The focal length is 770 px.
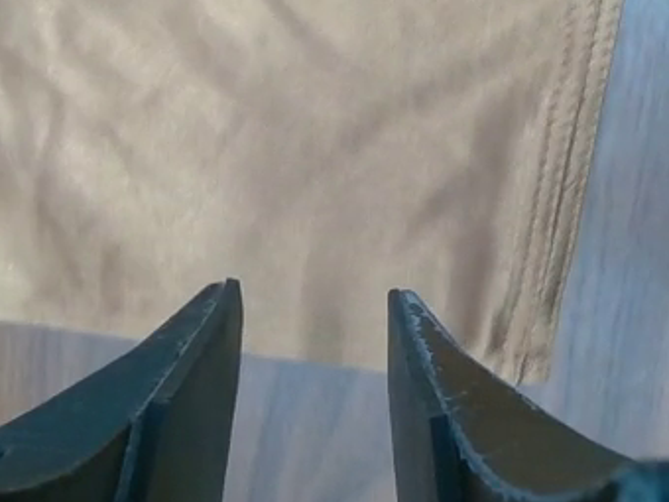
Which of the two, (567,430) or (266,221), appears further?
(266,221)

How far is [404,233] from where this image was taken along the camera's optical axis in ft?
0.698

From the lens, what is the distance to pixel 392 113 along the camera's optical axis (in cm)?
20.3

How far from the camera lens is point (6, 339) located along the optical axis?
237 mm

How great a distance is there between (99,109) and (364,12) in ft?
0.257

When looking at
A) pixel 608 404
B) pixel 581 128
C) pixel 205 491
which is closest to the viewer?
pixel 205 491

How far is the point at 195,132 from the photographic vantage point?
21.1 centimetres

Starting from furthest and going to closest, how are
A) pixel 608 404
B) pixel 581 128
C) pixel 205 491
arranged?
pixel 608 404
pixel 581 128
pixel 205 491

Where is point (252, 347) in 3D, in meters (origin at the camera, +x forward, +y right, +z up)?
(0.229, -0.024, -0.028)

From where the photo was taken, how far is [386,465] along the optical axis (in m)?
0.236

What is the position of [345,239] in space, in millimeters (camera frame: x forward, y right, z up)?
(215, 3, 4)

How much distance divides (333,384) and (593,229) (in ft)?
0.284

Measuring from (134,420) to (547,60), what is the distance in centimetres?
14.9

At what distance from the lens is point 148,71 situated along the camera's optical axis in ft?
0.679

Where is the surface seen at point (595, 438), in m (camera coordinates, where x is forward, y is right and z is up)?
(0.225, 0.075, -0.054)

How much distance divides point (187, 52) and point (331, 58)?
0.039m

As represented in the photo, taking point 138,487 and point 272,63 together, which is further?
point 272,63

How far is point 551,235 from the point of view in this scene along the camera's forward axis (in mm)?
208

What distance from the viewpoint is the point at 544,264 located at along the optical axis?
0.211 m

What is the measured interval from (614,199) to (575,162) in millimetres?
15

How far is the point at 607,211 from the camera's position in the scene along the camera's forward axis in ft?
0.670

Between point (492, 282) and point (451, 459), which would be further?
point (492, 282)

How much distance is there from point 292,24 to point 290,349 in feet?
0.304
